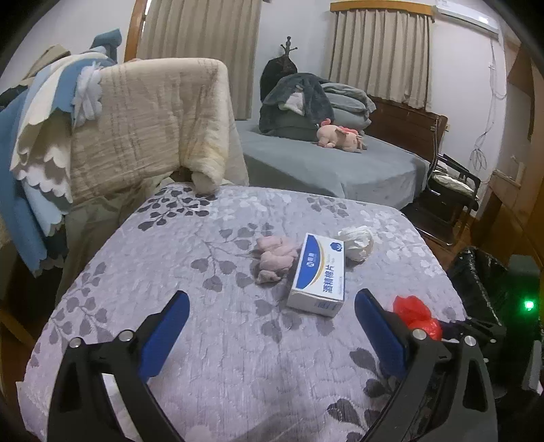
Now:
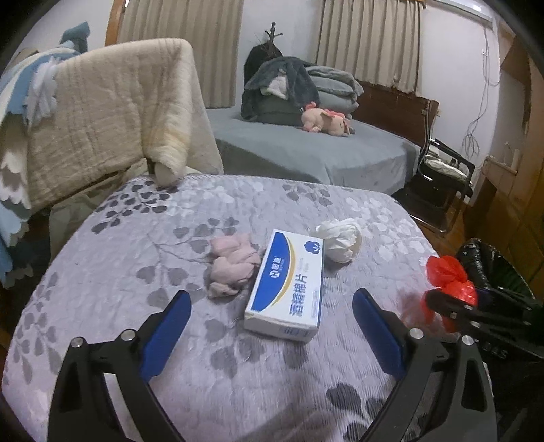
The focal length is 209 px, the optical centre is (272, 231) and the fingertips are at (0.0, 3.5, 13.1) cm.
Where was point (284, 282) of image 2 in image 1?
[318, 269]
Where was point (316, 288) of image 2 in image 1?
[340, 275]
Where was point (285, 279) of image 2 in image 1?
[318, 268]
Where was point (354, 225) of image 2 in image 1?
[367, 231]
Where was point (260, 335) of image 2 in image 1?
[298, 311]
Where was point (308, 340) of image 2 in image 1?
[334, 315]
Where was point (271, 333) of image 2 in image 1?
[307, 309]
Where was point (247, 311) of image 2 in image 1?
[292, 289]
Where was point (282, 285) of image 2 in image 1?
[316, 272]
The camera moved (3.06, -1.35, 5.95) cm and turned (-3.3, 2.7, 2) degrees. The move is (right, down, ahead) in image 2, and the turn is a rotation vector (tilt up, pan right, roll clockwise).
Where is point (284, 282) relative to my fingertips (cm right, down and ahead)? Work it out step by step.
Match in image 1: (318, 269)
Lens distortion: small
With the camera's turn undone = (318, 269) rotated by (3.3, -2.7, -2) degrees = (308, 255)
Shift in y = 255 − 282 = -27 px
Pixels from centre = 255 − 231 = 24 px
Depth = (focal length × move down − pixels from centre × move ahead) ÷ shift = (209 × (-1.35) − 24 × 5.95) ÷ (-27) = (-282.15 − 142.8) ÷ (-27) = -424.95 ÷ (-27) = 15.7 cm
Right of the camera = (x − centre x) × depth ÷ focal length = (284 − 272) × 15.7 ÷ 209 = 0.9 cm
Down from the camera = (y − centre y) × depth ÷ focal length = (282 − 231) × 15.7 ÷ 209 = 3.8 cm
Offset = (right, down, depth) − fingertips = (0.9, 3.8, 15.7) − (0.0, 3.5, 13.1) = (0.9, 0.3, 2.6) cm
Between the fingers? no
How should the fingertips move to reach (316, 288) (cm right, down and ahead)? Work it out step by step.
Match in image 1: (340, 275)
Lens distortion: small
With the camera's turn undone = (340, 275) rotated by (3.3, -2.7, -2) degrees = (330, 260)
Shift in y = 260 − 288 = -28 px
Pixels from centre = 260 − 231 = 29 px
Depth = (focal length × move down − pixels from centre × move ahead) ÷ shift = (209 × (-1.35) − 29 × 5.95) ÷ (-28) = (-282.15 − 172.55) ÷ (-28) = -454.7 ÷ (-28) = 16.2 cm
Right of the camera ≈ 3.6 cm
Down from the camera ≈ 4.6 cm
Offset = (right, down, depth) − fingertips = (3.6, 4.6, 16.2) − (0.0, 3.5, 13.1) = (3.6, 1.1, 3.1) cm
Between the fingers? no
